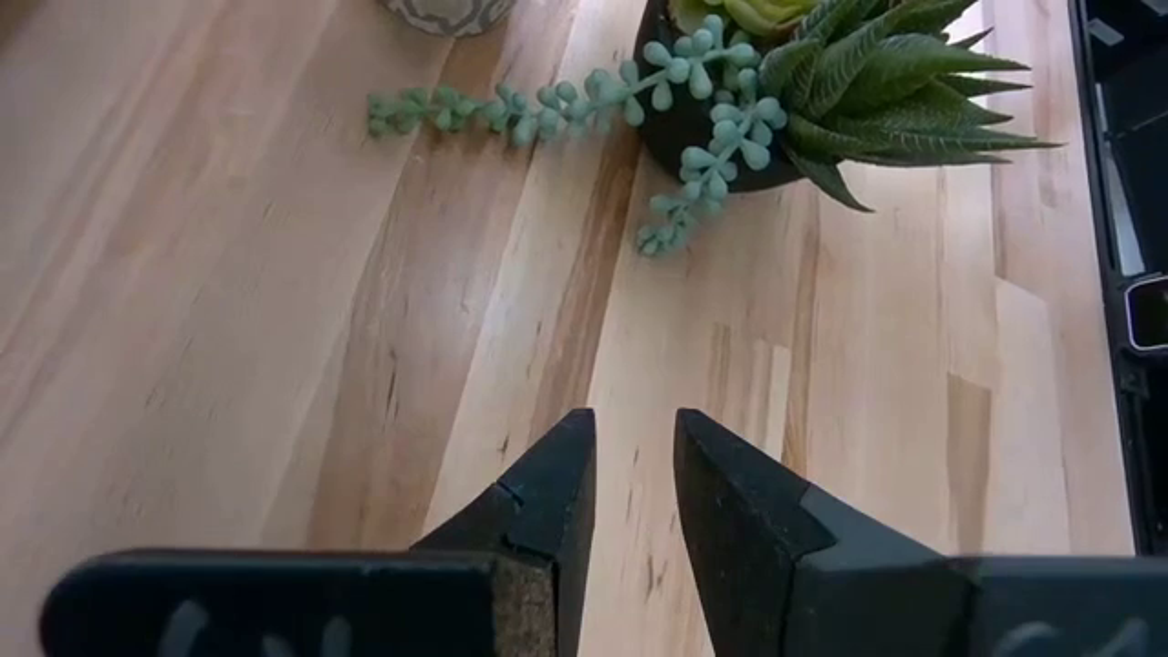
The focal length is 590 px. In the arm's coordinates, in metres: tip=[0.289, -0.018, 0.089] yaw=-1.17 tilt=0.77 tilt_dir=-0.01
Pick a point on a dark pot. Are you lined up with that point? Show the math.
Dark pot: at (679, 128)
Spot straight below the gripper: (512, 485)
Offset right in the picture: about 0.050 m
Offset up in the picture: about 0.128 m
Picture right, in the arm's axes = (cos(yaw), sin(yaw)) = (cos(-1.17), sin(-1.17)) = (0.390, -0.921)
Picture up, in the arm's axes = (-sin(yaw), cos(yaw)) = (0.921, 0.390)
Move = offset right * picture right + offset up * picture up = 0.050 * (0.390, -0.921) + 0.128 * (0.921, 0.390) = (0.137, 0.004) m
New position = tip + move = (0.289, -0.018) + (0.137, 0.004) = (0.426, -0.014) m
Distance to move = sqrt(0.137^2 + 0.004^2) = 0.137 m
Lined up (within 0.02 m)? 0.137 >= 0.02, so no
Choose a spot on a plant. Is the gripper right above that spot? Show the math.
Plant: at (865, 79)
Spot straight below the gripper: (512, 485)
Offset right in the picture: about 0.082 m
Offset up in the picture: about 0.114 m
Picture right, in the arm's axes = (cos(yaw), sin(yaw)) = (cos(-1.17), sin(-1.17)) = (0.390, -0.921)
Picture up, in the arm's axes = (-sin(yaw), cos(yaw)) = (0.921, 0.390)
Move = offset right * picture right + offset up * picture up = 0.082 * (0.390, -0.921) + 0.114 * (0.921, 0.390) = (0.137, -0.031) m
New position = tip + move = (0.289, -0.018) + (0.137, -0.031) = (0.426, -0.049) m
Distance to move = sqrt(0.137^2 + (-0.031)^2) = 0.140 m
Lined up (within 0.02 m)? 0.140 >= 0.02, so no
